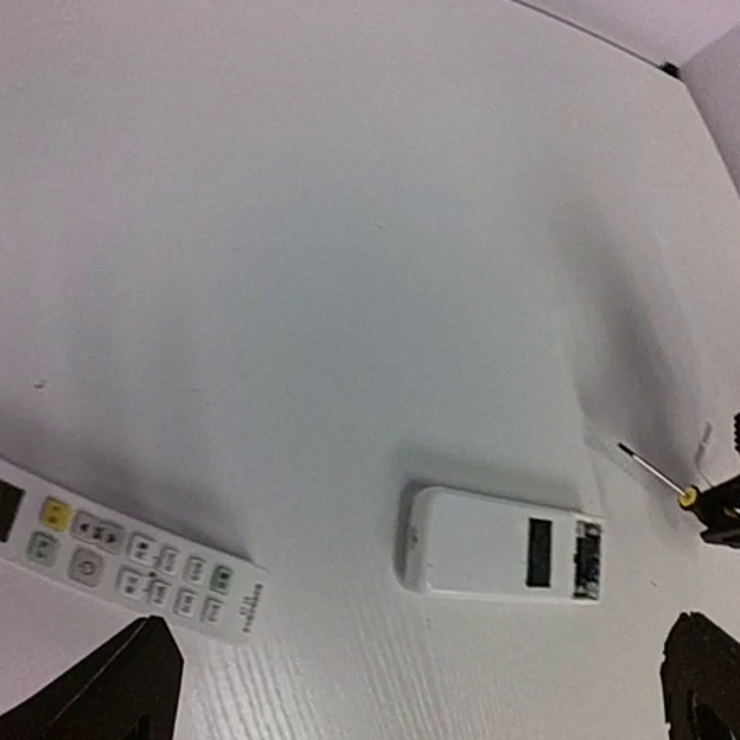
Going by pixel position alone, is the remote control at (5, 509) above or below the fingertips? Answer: Above
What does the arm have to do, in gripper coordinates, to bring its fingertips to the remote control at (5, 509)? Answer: Left by 5.9 in; down by 1.3 in; forward by 2.6 in
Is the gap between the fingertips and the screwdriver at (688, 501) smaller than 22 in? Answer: Yes
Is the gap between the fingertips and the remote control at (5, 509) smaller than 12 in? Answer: Yes
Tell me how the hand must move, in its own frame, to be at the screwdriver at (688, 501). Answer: Right by 7.5 in; down by 6.3 in; forward by 9.2 in
